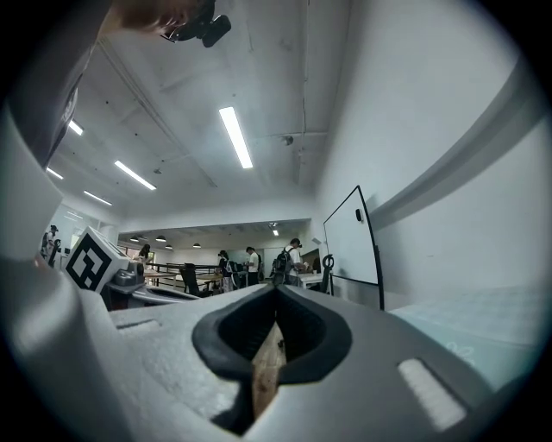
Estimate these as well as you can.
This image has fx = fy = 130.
Query: How far away does point [228, 194] sit from the point where this was shot in m? No need to be exact. Leave out the unit.
Result: 3.7
Query: For this image, determine the depth of point [267, 122]. (Unit: m) No need to be exact. Leave out the unit.
Result: 2.0
Query: Find which of point [180, 153] and point [320, 135] lies farther from the camera.
Result: point [180, 153]
Query: camera to point [193, 173] distance pls
(Unit: m) No need to be exact. Leave out the unit.
Result: 3.2
Query: Give me the depth of point [315, 196]. (Unit: m) No need to be exact. Leave out the unit.
Result: 3.5
Query: Find the distance between point [174, 280] and the camera. (Unit: m) No need to be exact. Leave out the unit.
Result: 2.9
Query: Estimate the real-world distance between point [174, 280] and point [320, 135]. (Unit: m) No need to be exact. Leave out the unit.
Result: 5.0
